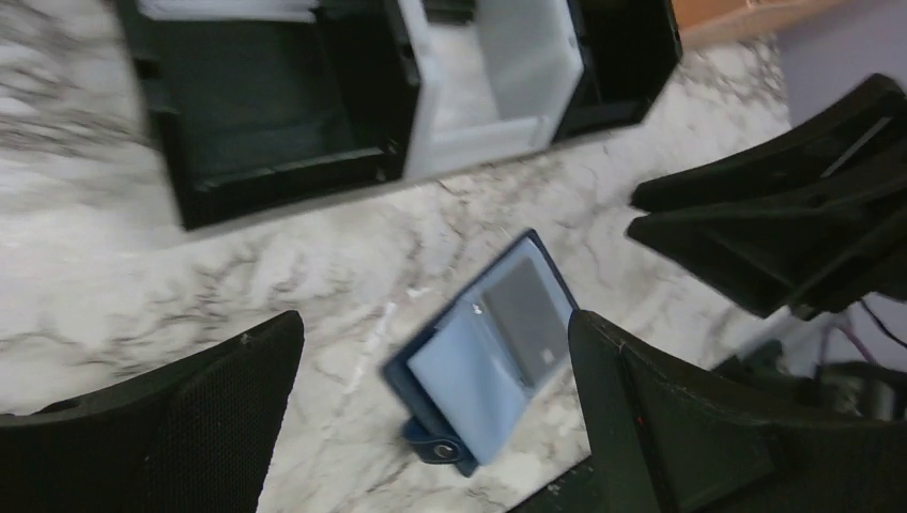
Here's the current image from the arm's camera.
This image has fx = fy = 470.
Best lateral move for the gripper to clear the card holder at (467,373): left.
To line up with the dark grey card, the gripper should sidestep right.
